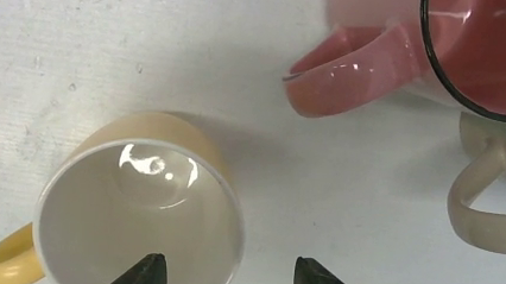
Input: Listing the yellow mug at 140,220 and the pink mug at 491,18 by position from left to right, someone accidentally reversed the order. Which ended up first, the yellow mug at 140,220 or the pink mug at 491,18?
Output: the pink mug
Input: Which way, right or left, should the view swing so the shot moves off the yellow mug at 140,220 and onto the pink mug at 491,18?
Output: right
